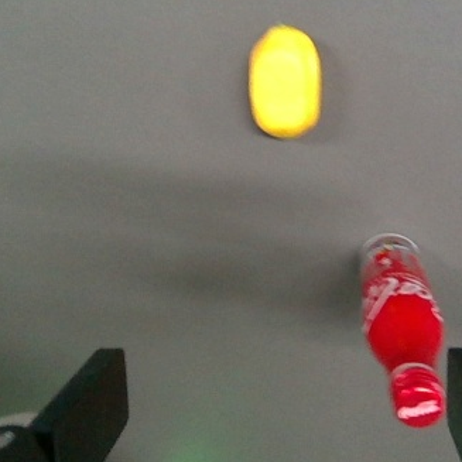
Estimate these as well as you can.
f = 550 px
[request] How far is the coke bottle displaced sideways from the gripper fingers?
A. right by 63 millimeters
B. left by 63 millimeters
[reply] A
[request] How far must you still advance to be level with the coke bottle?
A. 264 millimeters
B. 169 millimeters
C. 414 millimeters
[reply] B
